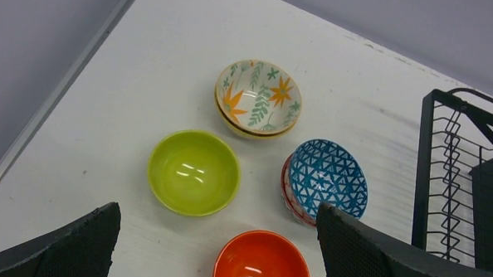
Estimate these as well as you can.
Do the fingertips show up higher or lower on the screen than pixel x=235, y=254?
higher
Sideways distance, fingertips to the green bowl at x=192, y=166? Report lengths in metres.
0.042 m to the left
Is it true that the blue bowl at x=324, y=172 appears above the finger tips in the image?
yes
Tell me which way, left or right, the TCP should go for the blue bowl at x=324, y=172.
right
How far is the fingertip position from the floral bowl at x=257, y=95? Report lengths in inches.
14.6 in
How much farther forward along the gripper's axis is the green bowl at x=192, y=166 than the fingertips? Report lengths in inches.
8.1 in
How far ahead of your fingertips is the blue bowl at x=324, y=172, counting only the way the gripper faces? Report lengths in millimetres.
222 mm
